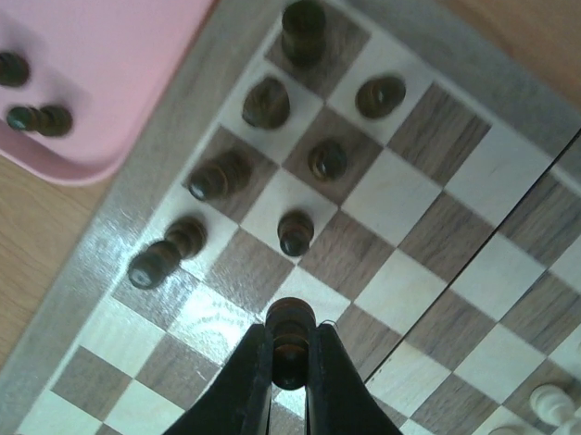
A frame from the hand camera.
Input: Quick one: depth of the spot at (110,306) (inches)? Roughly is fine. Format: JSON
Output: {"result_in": 6}
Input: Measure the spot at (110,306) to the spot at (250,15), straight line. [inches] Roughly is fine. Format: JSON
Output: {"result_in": 5}
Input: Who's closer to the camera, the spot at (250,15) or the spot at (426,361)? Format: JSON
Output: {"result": "spot at (250,15)"}
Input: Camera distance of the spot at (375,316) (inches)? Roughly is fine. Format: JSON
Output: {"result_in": 6}
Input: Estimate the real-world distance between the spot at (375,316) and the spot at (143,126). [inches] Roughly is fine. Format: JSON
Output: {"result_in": 5}
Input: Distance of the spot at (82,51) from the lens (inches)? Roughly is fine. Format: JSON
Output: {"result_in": 6}
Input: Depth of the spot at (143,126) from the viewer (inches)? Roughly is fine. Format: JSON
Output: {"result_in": 6}
